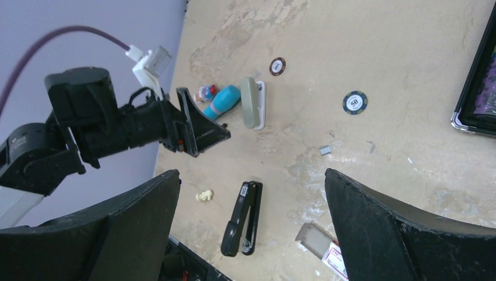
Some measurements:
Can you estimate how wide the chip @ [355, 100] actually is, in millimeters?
39
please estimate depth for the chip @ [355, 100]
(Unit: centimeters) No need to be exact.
42
